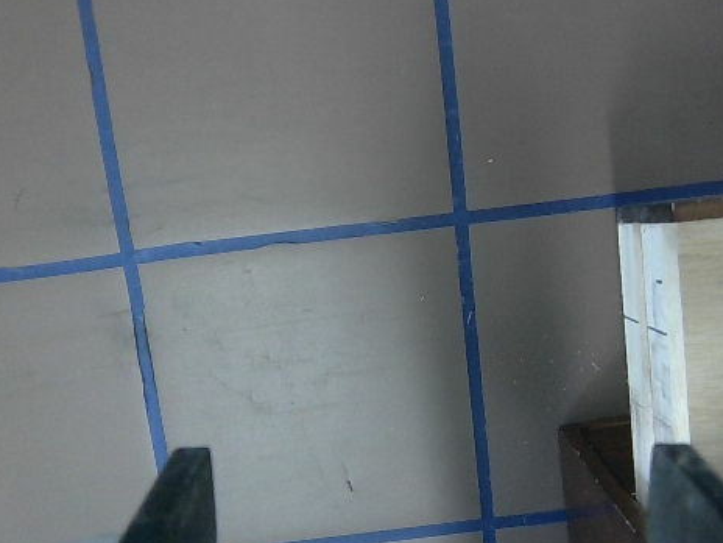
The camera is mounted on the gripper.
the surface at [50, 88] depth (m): 0.50
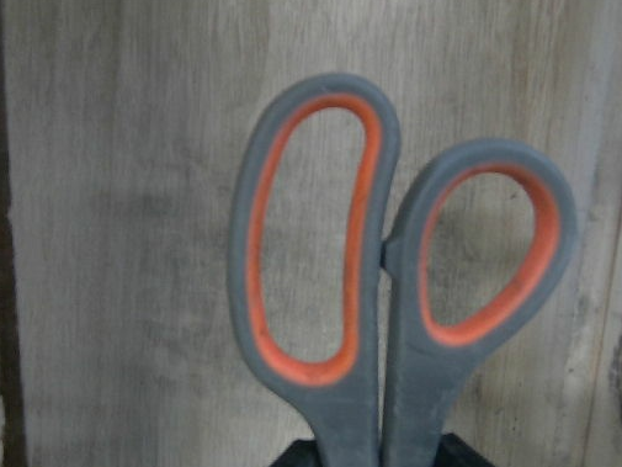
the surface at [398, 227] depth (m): 0.13
